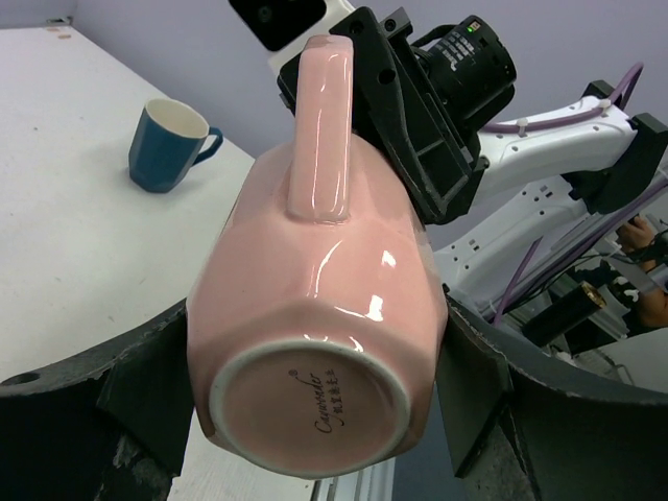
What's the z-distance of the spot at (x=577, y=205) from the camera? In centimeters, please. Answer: 44.2 centimeters
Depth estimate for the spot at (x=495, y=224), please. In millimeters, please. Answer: 500 millimeters
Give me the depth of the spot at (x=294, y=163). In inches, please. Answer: 4.2 inches
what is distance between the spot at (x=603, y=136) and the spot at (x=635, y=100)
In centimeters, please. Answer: 38.3 centimeters
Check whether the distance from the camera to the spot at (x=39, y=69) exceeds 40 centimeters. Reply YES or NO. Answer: YES
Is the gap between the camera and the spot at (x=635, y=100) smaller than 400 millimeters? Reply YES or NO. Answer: NO
